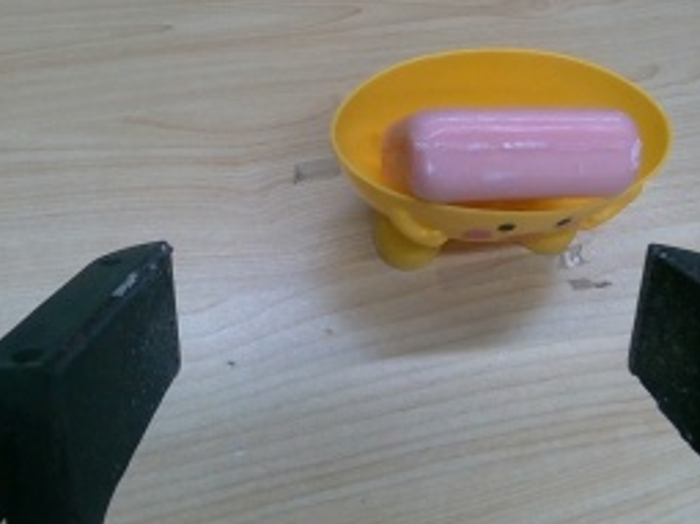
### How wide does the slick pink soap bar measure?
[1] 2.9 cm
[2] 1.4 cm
1

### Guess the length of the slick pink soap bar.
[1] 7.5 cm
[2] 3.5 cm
1

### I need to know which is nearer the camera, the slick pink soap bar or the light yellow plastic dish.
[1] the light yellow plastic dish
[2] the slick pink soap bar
2

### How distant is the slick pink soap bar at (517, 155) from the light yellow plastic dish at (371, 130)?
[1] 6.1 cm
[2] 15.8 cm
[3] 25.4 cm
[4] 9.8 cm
1

